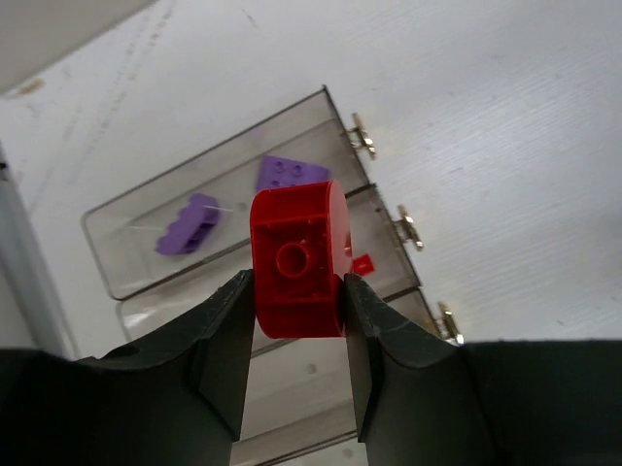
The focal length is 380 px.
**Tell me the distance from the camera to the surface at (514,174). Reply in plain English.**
The surface at (514,174) appears at a camera distance of 30.8 cm.

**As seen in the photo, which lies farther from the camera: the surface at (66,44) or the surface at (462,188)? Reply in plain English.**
Of the surface at (66,44) and the surface at (462,188), the one farther from the camera is the surface at (66,44).

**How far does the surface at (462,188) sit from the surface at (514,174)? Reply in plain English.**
The Euclidean distance from the surface at (514,174) to the surface at (462,188) measures 4.3 cm.

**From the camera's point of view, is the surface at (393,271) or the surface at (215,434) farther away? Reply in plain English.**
Comparing the surface at (393,271) and the surface at (215,434), the more distant object is the surface at (393,271).

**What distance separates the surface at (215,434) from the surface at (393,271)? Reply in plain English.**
A straight line from the surface at (215,434) to the surface at (393,271) would be 25.5 cm long.

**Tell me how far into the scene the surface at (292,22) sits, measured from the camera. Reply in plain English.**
The surface at (292,22) lies at roughly 34.2 cm from the camera.

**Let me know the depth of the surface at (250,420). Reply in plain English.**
The distance between the lens and the surface at (250,420) is 34.3 cm.

